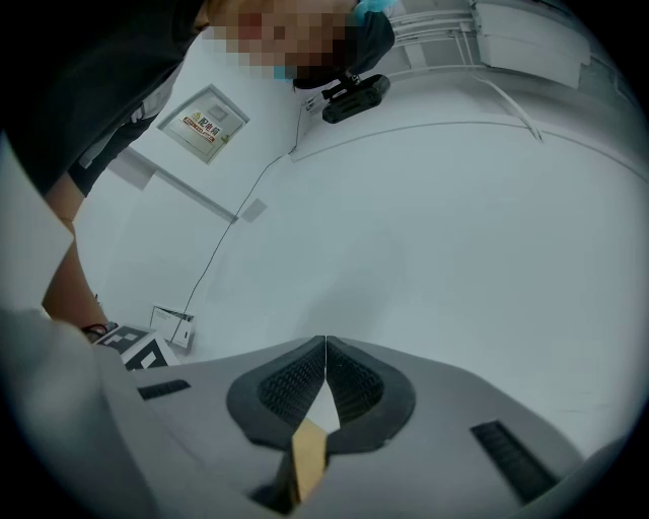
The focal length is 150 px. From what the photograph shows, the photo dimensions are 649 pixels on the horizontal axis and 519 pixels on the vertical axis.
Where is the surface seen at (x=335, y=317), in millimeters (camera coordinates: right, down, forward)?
(26, 194, 484)

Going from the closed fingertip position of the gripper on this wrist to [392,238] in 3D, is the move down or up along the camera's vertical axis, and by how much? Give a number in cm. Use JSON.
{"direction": "up", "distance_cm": 12.0}

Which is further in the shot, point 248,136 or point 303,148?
point 303,148

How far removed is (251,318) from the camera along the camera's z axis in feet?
2.260

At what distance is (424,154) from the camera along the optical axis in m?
0.536

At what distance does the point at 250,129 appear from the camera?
0.949 metres

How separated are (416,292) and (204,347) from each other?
4.446 ft

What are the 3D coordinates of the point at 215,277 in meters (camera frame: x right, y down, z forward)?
(-0.850, 0.140, 1.014)

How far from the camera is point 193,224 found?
0.810 m

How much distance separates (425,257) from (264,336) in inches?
27.30

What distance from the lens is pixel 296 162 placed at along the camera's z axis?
1.127m

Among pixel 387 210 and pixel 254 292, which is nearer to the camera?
pixel 387 210

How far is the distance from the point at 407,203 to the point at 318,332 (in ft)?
1.824

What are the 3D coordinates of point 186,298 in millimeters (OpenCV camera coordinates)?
(-949, 267, 800)

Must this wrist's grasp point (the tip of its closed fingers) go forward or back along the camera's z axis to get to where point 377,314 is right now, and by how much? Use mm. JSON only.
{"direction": "forward", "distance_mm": 313}

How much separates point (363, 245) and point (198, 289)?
1.150m

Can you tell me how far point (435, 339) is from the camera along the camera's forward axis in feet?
1.037

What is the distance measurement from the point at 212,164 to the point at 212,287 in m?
0.922

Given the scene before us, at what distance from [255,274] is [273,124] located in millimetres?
1339

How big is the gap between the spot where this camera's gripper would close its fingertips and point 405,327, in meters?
0.365

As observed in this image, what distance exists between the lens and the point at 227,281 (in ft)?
3.152

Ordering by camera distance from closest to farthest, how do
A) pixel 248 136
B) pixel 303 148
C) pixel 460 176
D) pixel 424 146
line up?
pixel 460 176
pixel 424 146
pixel 248 136
pixel 303 148

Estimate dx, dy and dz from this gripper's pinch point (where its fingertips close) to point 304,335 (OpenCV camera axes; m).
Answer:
(-0.073, 0.221, 0.408)

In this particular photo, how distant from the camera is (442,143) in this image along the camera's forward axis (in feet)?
1.654

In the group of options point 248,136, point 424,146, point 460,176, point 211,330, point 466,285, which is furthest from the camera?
point 248,136

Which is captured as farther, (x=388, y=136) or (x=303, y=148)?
(x=303, y=148)

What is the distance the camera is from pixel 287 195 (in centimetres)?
97.1
